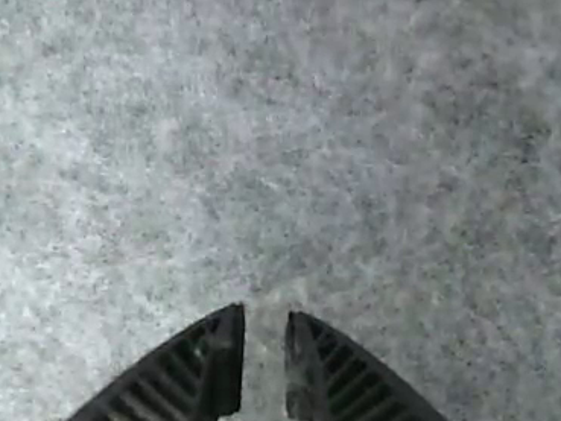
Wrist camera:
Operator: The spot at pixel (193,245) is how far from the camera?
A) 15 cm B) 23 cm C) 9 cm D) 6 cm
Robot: A
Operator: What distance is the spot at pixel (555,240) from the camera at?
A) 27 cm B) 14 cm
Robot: B
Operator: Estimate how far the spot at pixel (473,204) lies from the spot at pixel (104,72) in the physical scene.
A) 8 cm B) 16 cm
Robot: A
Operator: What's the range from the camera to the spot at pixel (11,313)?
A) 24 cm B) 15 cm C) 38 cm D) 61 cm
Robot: B
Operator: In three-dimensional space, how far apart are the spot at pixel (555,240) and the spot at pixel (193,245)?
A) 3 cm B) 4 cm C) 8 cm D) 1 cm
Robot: C
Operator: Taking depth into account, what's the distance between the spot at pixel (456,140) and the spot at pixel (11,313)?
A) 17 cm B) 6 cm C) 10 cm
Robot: C
